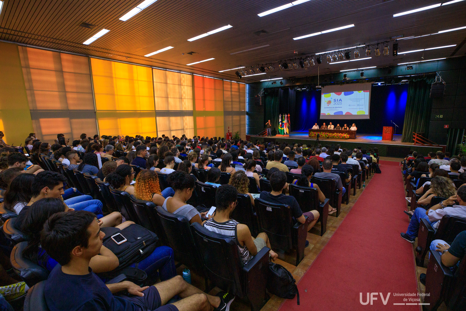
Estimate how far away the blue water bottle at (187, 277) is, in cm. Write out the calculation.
Edge pixels: (186, 268), (187, 282)
Physical span across the line of sight ≈ 14.7 cm
Span in pixels = √((187 - 186)² + (282 - 268)²) = 14 px
Focal length ≈ 210 px
Depth = focal length · physical span / span in pixels = 210 · 14.7 / 14 = 220.5 cm
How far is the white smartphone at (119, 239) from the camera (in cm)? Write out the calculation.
Edge pixels: (110, 237), (127, 240)
Physical span across the line of sight ≈ 13.9 cm
Span in pixels = √((127 - 110)² + (240 - 237)²) = 17 px
Depth = focal length · physical span / span in pixels = 210 · 13.9 / 17 = 171.7 cm
